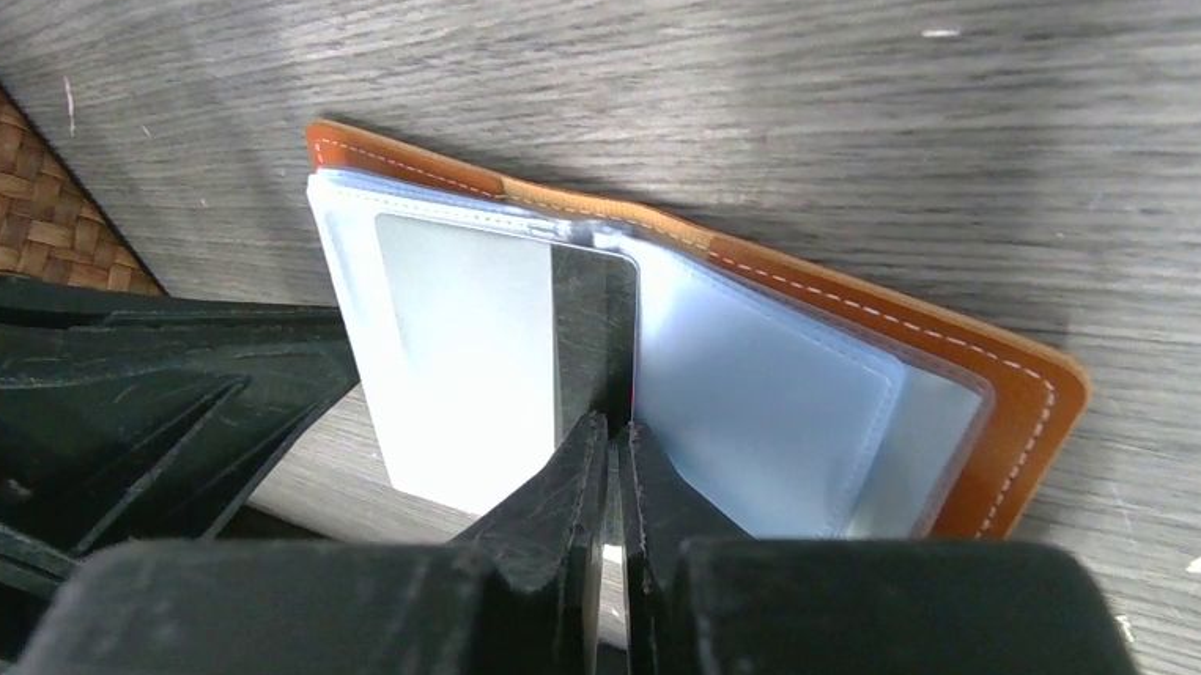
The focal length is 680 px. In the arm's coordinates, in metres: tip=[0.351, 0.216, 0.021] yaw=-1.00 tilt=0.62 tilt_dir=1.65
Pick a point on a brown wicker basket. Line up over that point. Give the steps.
Brown wicker basket: at (10, 195)
Going straight down, the gripper lands at: (631, 412)
Error right in the picture: about -0.227 m
Error up in the picture: about 0.014 m
Picture right, in the arm's axes = (cos(yaw), sin(yaw)) = (cos(-1.00), sin(-1.00)) = (0.540, -0.841)
Picture up, in the arm's axes = (-sin(yaw), cos(yaw)) = (0.841, 0.540)
Move = error right * picture right + error up * picture up = -0.227 * (0.540, -0.841) + 0.014 * (0.841, 0.540) = (-0.111, 0.198) m
Target = tip + move = (0.351, 0.216) + (-0.111, 0.198) = (0.240, 0.414) m
Length of the move = sqrt((-0.111)^2 + 0.198^2) = 0.227 m
Lined up before the move (within 0.02 m)? 0.227 >= 0.02, so no
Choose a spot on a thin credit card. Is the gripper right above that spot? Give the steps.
Thin credit card: at (594, 329)
Going straight down, the gripper lands at: (631, 412)
Error right in the picture: about -0.003 m
Error up in the picture: about 0.027 m
Picture right, in the arm's axes = (cos(yaw), sin(yaw)) = (cos(-1.00), sin(-1.00)) = (0.540, -0.841)
Picture up, in the arm's axes = (-sin(yaw), cos(yaw)) = (0.841, 0.540)
Move = error right * picture right + error up * picture up = -0.003 * (0.540, -0.841) + 0.027 * (0.841, 0.540) = (0.021, 0.017) m
Target = tip + move = (0.351, 0.216) + (0.021, 0.017) = (0.372, 0.233) m
Length of the move = sqrt(0.021^2 + 0.017^2) = 0.027 m
Lined up (within 0.02 m)? 0.027 >= 0.02, so no
